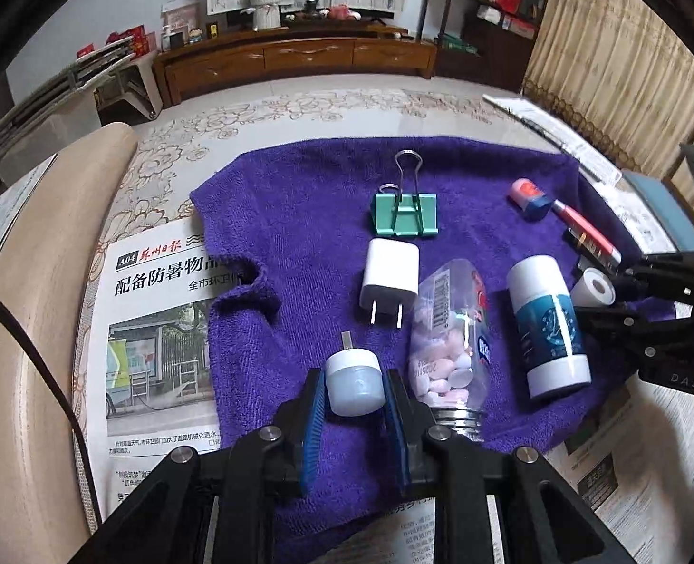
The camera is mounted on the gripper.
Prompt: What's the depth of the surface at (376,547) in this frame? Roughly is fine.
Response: 89 millimeters

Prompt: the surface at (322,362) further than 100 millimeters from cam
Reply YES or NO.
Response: YES

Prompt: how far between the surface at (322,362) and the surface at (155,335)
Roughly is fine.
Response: 101 millimeters

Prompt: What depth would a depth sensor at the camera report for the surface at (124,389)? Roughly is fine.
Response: 121 millimeters

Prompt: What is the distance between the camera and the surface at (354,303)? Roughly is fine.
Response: 154 millimeters

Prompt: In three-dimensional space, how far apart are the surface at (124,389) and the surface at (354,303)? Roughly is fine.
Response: 142 millimeters

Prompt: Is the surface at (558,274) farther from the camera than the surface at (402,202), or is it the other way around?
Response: the surface at (402,202)

